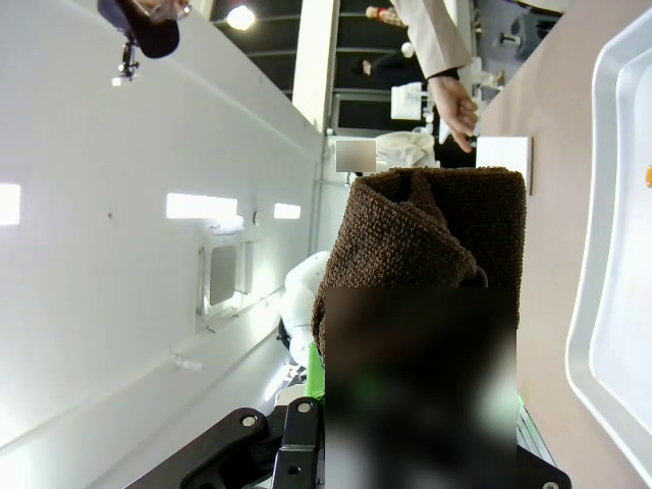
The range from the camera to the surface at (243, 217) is 366 cm.
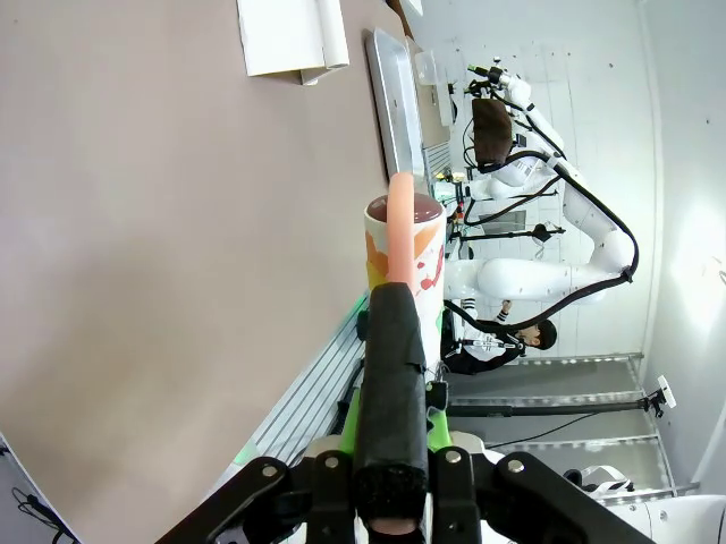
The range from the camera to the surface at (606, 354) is 391 cm.
